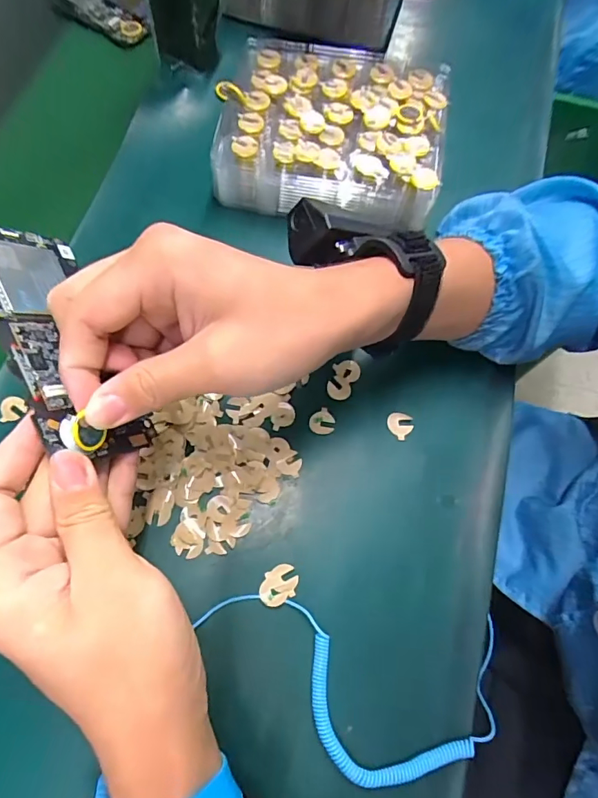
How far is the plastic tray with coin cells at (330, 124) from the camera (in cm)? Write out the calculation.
Edge pixels: (213, 136), (446, 135)
Actual size: about 19.1 cm
Size in pixels = sqrt((446 - 213)^2 + (136 - 135)^2) = 233 px
Focal length: about 460 px
Distance = focal length * actual size / size in pixels = 460 * 19.1 / 233 = 37.7 cm
